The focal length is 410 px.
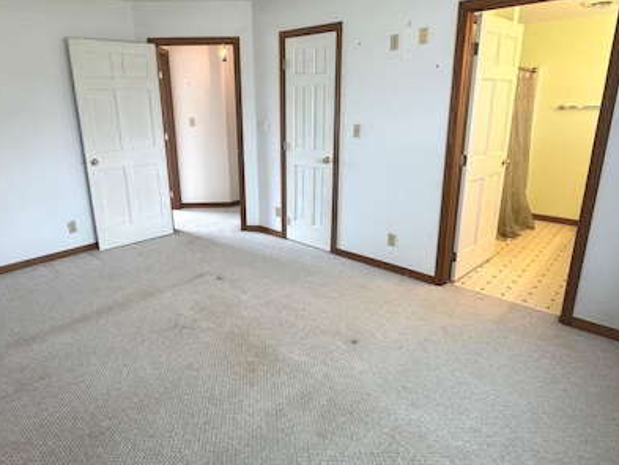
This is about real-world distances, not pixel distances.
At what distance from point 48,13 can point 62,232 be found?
6.15 feet

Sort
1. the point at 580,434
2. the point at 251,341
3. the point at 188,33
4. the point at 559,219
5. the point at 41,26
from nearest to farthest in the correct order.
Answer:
the point at 580,434 < the point at 251,341 < the point at 41,26 < the point at 188,33 < the point at 559,219

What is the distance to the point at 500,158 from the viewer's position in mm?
3497

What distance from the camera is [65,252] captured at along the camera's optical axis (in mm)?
3695

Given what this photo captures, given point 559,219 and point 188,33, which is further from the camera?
point 559,219

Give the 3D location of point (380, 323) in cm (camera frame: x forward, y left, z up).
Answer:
(270, -44, -57)

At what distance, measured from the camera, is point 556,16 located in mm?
4252

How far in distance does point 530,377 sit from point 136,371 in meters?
2.06

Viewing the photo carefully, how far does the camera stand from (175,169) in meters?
5.42

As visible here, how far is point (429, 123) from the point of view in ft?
9.79

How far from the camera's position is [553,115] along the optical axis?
4702 millimetres

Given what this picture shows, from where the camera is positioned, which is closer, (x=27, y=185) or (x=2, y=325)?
(x=2, y=325)

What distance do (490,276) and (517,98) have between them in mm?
2169

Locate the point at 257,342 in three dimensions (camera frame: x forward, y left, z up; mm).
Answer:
(2462, 320, -646)

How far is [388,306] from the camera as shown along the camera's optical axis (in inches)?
115

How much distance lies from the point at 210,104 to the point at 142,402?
4.13 meters

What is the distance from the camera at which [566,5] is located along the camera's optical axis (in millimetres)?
3741

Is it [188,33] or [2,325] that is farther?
[188,33]

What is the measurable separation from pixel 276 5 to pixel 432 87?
1.70 m

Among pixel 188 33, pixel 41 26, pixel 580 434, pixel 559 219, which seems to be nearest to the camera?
pixel 580 434

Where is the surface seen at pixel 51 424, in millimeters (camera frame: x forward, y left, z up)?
(1822, 1167, -857)

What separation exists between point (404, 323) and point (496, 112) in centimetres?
181

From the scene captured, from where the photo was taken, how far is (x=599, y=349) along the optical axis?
249 centimetres
